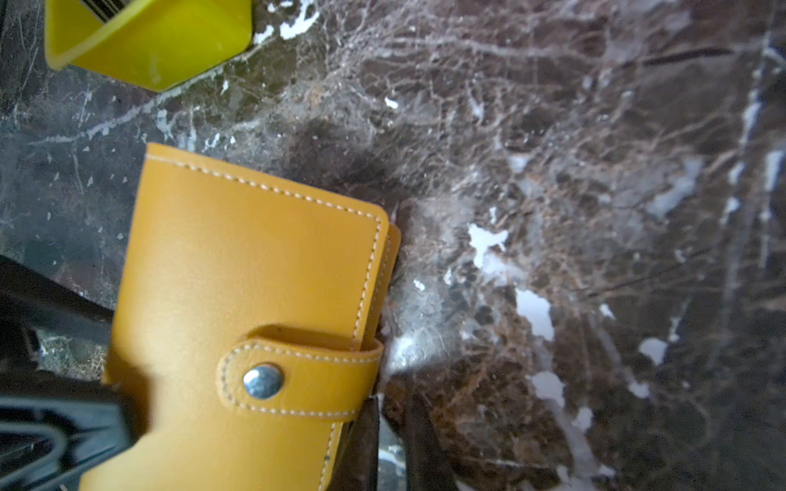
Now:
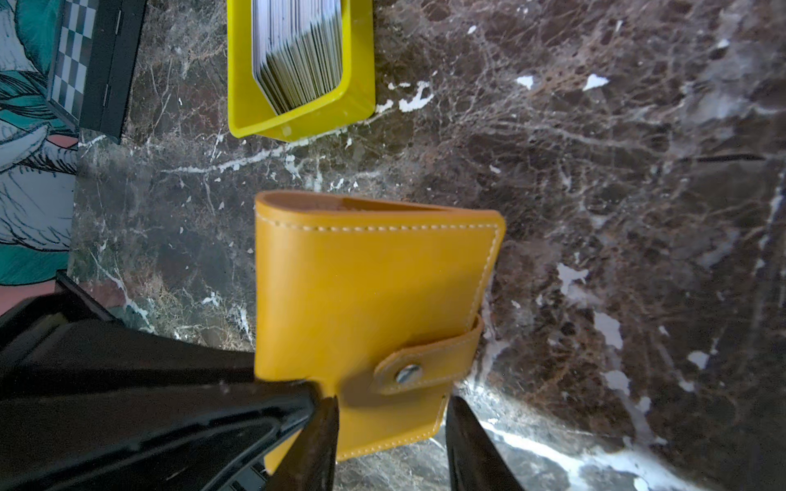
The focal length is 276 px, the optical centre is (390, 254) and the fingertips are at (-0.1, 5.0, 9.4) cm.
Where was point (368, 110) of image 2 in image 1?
[241, 38]
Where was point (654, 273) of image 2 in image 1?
[592, 229]
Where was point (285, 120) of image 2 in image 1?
[116, 29]
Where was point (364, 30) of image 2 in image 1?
out of view
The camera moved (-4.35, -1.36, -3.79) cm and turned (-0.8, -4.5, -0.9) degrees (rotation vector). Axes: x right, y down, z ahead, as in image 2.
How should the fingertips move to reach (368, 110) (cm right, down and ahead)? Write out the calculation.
In image 1: (241, 38)
Lens distortion: small
Corrected for the turn = (241, 38) rotated by (0.8, 4.5, 0.9) degrees = (270, 38)
Shift in x = 270 - 368 = -98 px
Pixels from centre = 270 - 390 = -120 px
Depth = (focal length * move right - pixels from centre * move ahead) / shift = (276 * (-4.35) - (-120) * (-3.79)) / (-98) = (-1200.6 - 454.8) / (-98) = -1655.4 / (-98) = 16.9 cm
Right of the camera ~ -1.3 cm
Down from the camera ~ -8.3 cm
Offset = (right, down, depth) - fingertips = (-1.3, -8.3, 16.9) - (-0.1, 5.0, 9.4) = (-1.2, -13.3, 7.5) cm
If I closed now, would that point be between the fingertips? no
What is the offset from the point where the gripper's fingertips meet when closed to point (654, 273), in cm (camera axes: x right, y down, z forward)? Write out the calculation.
In image 1: (592, 229)
Lens distortion: small
Corrected for the turn = (592, 229) rotated by (0.8, 4.5, 0.9) degrees = (628, 227)
Shift in y = 227 - 273 = -46 px
Pixels from centre = 227 - 254 = -27 px
Depth = (focal length * move down - pixels from centre * move ahead) / shift = (276 * (-1.36) - (-27) * (-3.79)) / (-46) = (-375.36 - 102.33) / (-46) = -477.69 / (-46) = 10.4 cm
Right of the camera = (x - centre x) * depth / focal length = (654 - 390) * 10.4 / 276 = 9.9 cm
Down from the camera = (y - centre y) * depth / focal length = (273 - 254) * 10.4 / 276 = 0.7 cm
Offset = (right, down, depth) - fingertips = (9.9, 0.7, 10.4) - (-0.1, 5.0, 9.4) = (10.0, -4.3, 1.0) cm
If I closed now, would that point be between the fingertips? no
